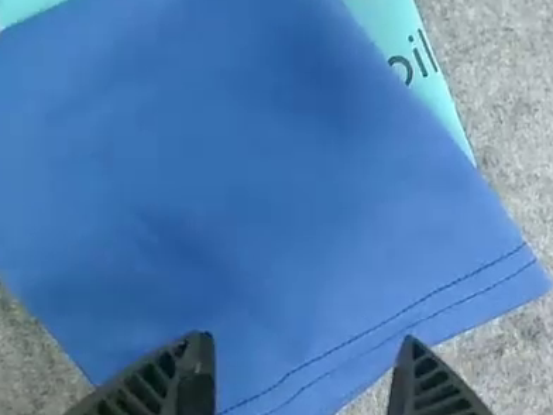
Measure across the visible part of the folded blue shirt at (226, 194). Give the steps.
Real size ≈ 14.6 cm
Opposite edges: (43, 323), (396, 76)
Size in the image = √((396 − 43)² + (323 − 76)²) = 431 px
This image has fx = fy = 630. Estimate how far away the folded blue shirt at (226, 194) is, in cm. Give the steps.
Depth = focal length × real size ÷ size in the image = 630 × 14.6 ÷ 431 = 21.3 cm
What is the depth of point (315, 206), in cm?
21.1
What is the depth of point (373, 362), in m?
0.22
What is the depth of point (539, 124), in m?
0.29
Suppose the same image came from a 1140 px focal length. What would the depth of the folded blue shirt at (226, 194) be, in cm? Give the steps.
Depth = focal length × real size ÷ size in the image = 1140 × 14.6 ÷ 431 = 38.6 cm
